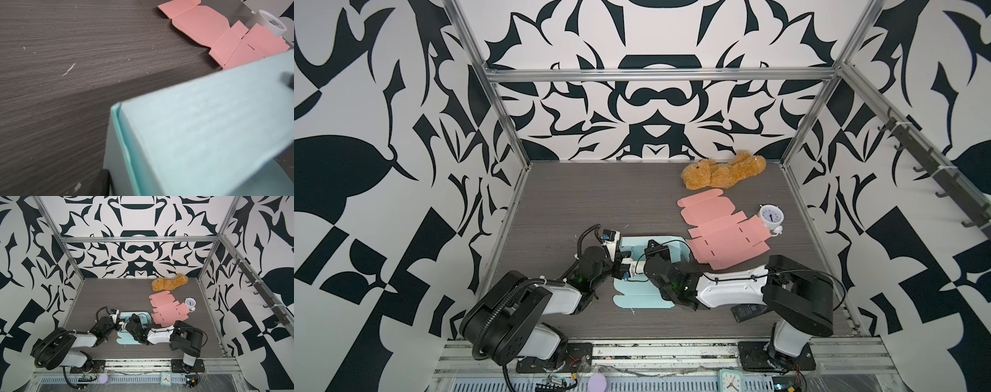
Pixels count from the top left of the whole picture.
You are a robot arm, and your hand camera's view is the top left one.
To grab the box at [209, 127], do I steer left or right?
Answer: right
